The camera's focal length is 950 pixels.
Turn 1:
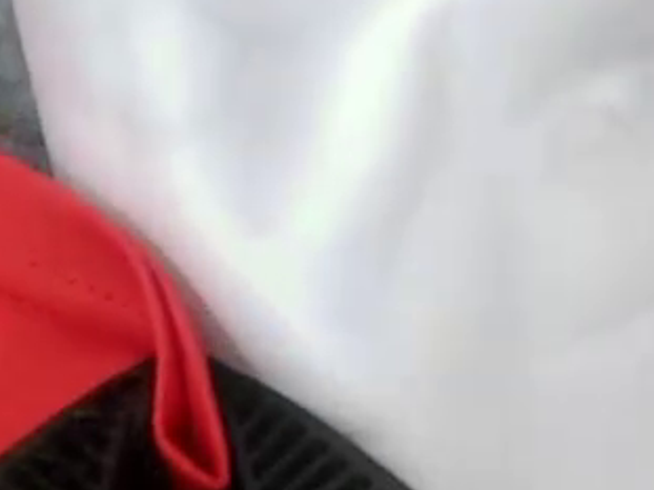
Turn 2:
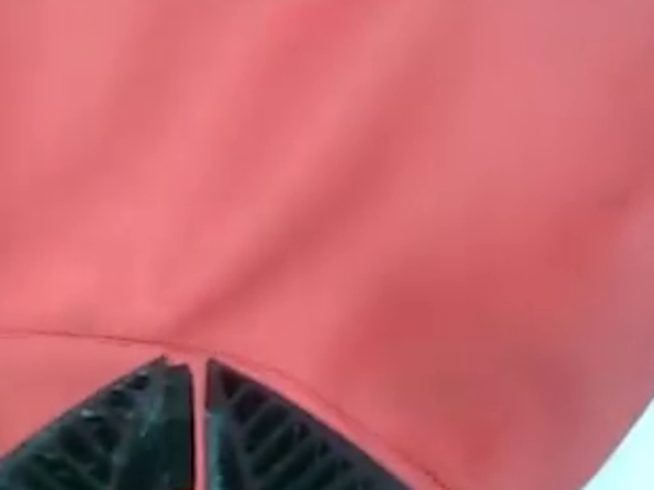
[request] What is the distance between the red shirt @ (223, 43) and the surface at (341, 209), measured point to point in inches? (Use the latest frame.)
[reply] around 1.6 inches
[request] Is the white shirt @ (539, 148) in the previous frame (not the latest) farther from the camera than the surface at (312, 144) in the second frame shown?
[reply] no
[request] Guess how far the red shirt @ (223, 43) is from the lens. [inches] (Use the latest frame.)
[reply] around 7.2 inches
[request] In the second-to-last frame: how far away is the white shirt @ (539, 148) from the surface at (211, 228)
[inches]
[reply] around 1.9 inches
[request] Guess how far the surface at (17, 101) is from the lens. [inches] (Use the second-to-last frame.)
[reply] around 5.3 inches
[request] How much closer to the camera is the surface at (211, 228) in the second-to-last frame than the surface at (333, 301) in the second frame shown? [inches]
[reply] 1.9 inches
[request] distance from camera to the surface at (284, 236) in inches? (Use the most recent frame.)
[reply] around 7.1 inches
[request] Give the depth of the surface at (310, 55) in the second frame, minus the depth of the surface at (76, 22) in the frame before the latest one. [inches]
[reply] 2.1 inches
